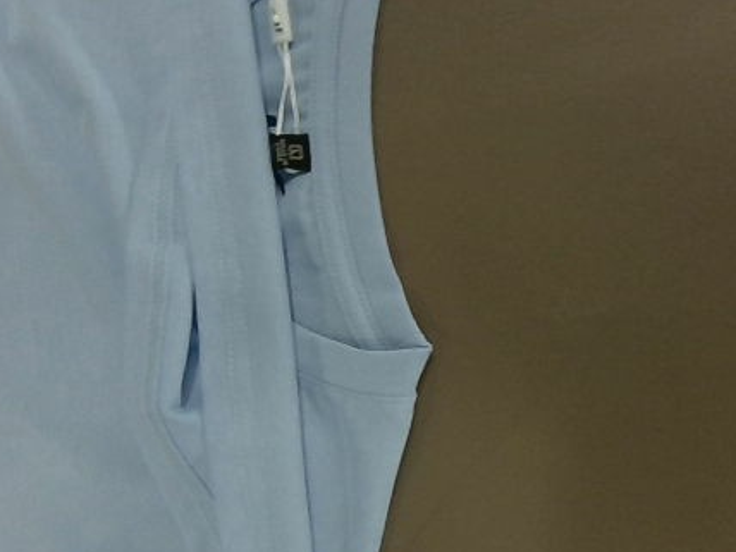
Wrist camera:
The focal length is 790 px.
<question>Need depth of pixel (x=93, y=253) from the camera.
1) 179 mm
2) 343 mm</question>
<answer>2</answer>
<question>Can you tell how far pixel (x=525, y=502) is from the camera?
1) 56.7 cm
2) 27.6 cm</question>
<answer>2</answer>
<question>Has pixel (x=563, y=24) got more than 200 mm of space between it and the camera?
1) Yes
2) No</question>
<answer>1</answer>
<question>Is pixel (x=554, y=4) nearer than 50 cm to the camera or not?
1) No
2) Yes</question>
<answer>2</answer>
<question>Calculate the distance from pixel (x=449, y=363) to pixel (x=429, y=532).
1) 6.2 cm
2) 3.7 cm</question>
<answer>1</answer>
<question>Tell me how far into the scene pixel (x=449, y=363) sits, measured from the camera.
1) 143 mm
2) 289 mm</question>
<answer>2</answer>
